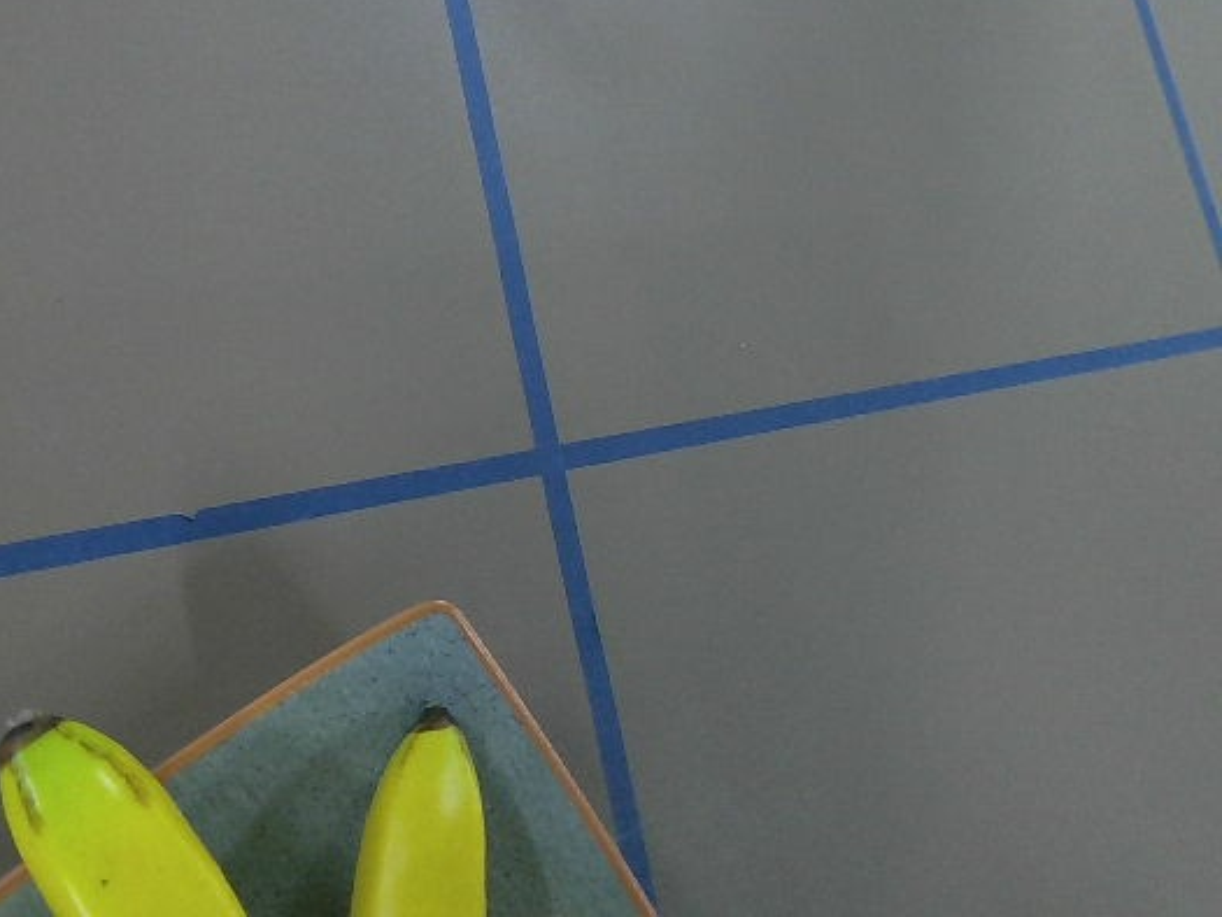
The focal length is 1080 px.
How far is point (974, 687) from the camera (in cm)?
45.7
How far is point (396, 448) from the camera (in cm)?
39.4
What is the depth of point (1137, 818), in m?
0.472
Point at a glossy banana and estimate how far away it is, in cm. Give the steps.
Pixel: (422, 857)
Opposite edges: (368, 812), (482, 812)
Span in the image = 482 − 368 = 114 px
Real span ≈ 3.2 cm
Depth = focal length × real span / span in the image = 1080 × 3.2 / 114 = 30.3 cm
